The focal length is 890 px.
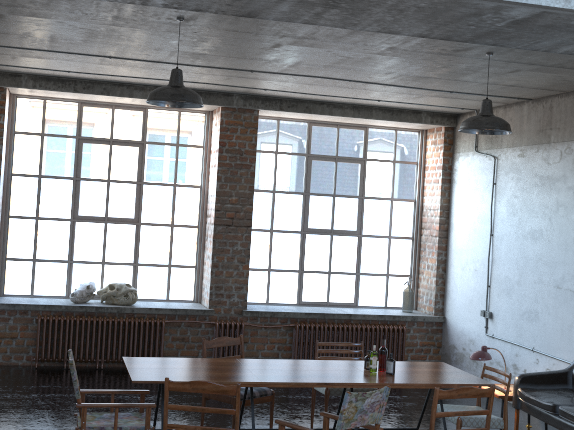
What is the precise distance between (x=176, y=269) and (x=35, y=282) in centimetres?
202

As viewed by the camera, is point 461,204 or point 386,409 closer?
point 386,409

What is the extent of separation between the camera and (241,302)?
12.7 meters

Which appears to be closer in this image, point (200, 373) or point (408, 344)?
point (200, 373)

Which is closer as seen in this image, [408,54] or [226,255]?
[408,54]

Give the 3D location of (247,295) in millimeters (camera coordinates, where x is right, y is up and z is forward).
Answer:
(-565, -1148, 12717)

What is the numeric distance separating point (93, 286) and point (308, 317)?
3.09m

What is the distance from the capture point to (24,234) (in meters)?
12.7

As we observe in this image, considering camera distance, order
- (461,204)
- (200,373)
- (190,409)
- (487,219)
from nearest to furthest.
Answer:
(190,409)
(200,373)
(487,219)
(461,204)

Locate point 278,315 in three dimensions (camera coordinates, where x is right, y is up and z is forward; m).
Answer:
(-0.12, -1.44, 12.74)

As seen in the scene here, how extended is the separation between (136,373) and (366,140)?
7.53 metres

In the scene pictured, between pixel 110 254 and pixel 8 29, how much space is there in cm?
495

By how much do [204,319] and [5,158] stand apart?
11.8 feet

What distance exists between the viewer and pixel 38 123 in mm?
12694

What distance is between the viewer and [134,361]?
778 cm

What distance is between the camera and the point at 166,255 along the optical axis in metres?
13.2

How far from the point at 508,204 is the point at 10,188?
6913 millimetres

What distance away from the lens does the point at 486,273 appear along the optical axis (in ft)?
40.1

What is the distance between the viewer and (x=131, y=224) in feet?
42.8

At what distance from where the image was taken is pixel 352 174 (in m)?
13.9

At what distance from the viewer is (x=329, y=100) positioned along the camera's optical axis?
12.7 m

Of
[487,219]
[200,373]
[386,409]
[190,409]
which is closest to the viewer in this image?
[190,409]

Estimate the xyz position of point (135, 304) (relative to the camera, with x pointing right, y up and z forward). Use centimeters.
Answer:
(-214, -126, 1257)
